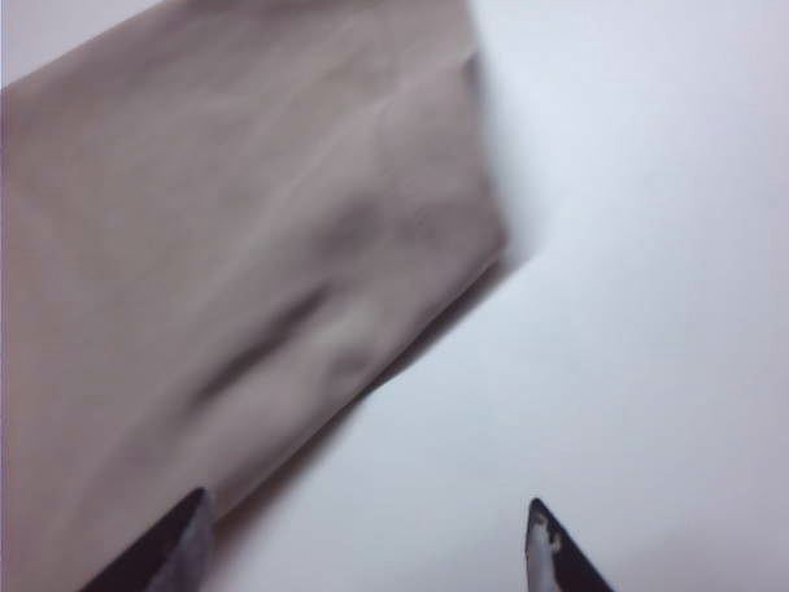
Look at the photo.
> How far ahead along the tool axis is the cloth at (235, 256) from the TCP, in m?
About 0.100 meters along the axis.
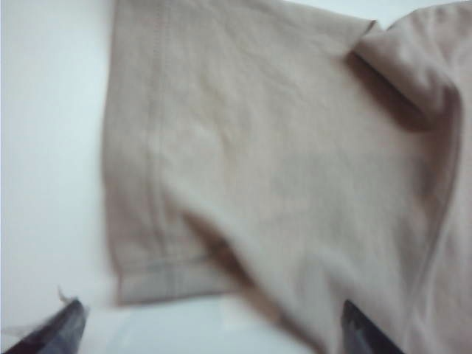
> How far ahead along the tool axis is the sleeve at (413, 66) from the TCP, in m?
About 0.161 meters along the axis.
